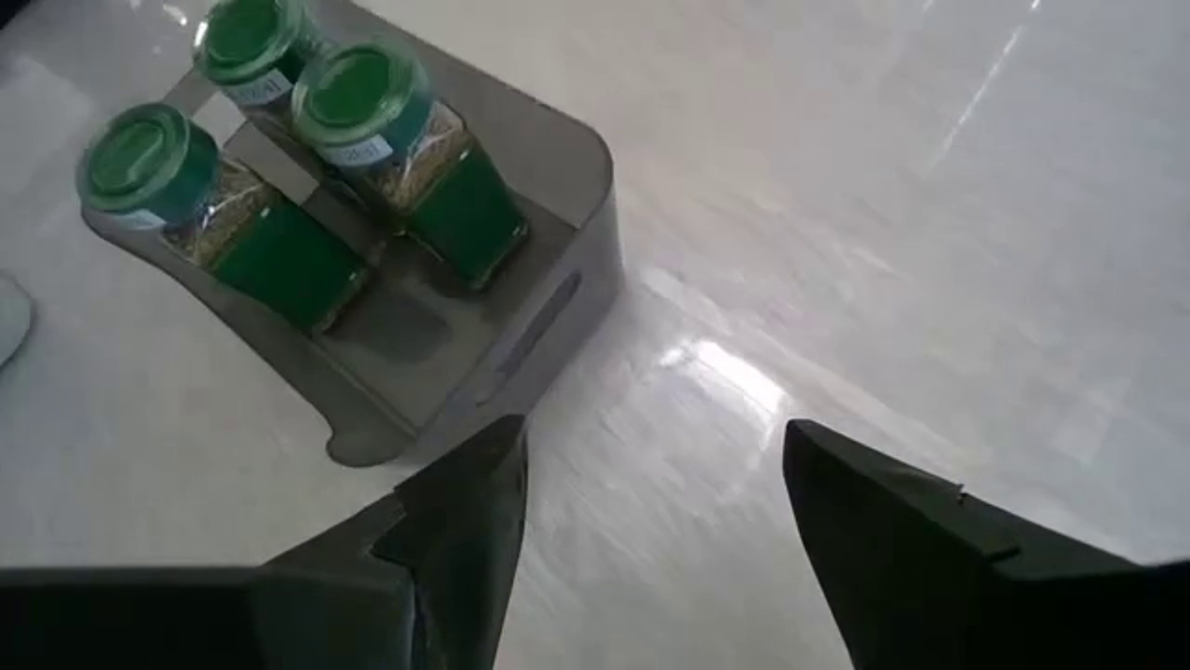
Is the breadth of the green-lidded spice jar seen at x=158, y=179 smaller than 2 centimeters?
no
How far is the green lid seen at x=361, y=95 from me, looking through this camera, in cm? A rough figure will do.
around 20 centimeters
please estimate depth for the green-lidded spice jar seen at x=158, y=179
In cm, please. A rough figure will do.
around 20 centimeters
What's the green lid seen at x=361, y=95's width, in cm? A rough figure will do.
around 5 centimeters
